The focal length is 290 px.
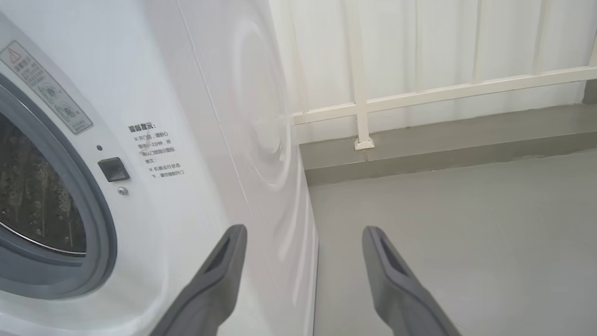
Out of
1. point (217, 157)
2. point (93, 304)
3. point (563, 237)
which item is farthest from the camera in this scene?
point (563, 237)

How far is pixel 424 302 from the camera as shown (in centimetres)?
6.9

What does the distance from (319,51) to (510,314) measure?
858 mm

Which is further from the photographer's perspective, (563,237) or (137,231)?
(563,237)

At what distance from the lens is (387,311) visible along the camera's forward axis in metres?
0.079

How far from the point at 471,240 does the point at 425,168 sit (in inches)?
14.17

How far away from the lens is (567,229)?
65.9 centimetres

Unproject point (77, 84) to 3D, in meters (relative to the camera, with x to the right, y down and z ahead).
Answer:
(-0.163, -0.062, 0.210)

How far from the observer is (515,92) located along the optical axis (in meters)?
1.046

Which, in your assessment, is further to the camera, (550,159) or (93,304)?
(550,159)

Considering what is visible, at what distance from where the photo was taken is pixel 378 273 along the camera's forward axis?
8.4 centimetres

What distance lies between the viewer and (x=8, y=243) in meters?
0.405

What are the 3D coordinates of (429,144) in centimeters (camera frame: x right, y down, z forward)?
(45.8, -8.0, 102.5)

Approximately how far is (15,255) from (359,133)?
3.101ft

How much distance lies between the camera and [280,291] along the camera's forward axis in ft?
1.274

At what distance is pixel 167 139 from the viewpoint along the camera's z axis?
8.84 inches

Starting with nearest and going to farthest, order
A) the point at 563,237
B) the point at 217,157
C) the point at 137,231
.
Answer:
the point at 217,157, the point at 137,231, the point at 563,237

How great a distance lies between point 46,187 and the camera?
544 millimetres

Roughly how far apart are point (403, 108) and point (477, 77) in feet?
0.834

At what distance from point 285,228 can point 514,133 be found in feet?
3.059

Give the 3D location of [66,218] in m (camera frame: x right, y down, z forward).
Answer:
(-0.424, 0.091, 0.507)

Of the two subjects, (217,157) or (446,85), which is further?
(446,85)

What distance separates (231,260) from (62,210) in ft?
1.957
